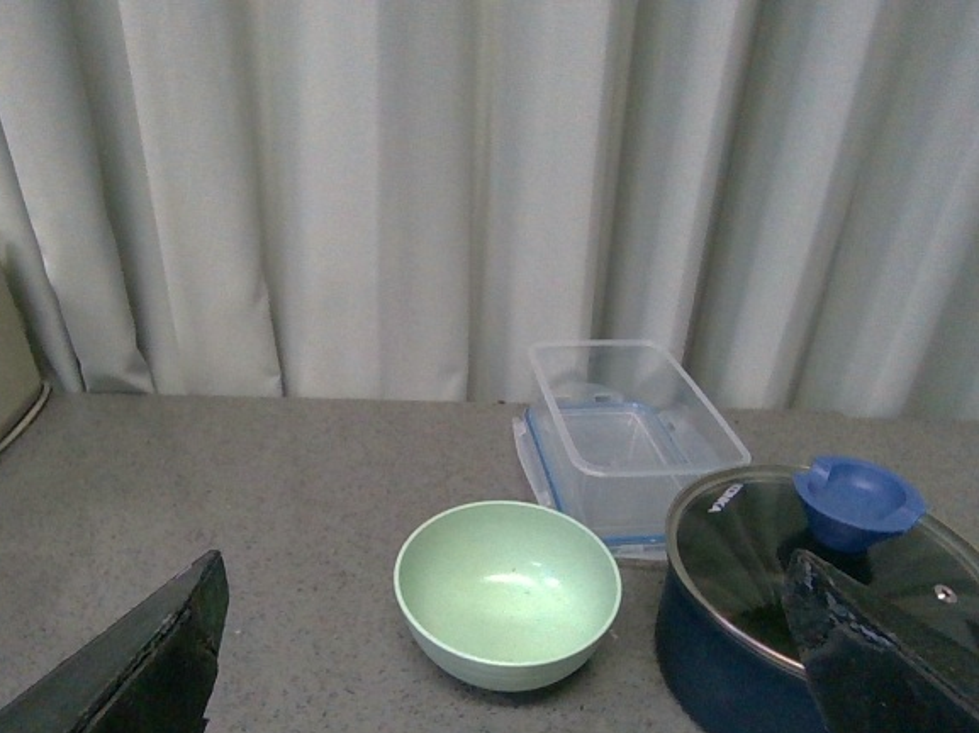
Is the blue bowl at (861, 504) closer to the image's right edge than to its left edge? yes
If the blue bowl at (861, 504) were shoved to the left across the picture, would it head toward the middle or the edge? the middle
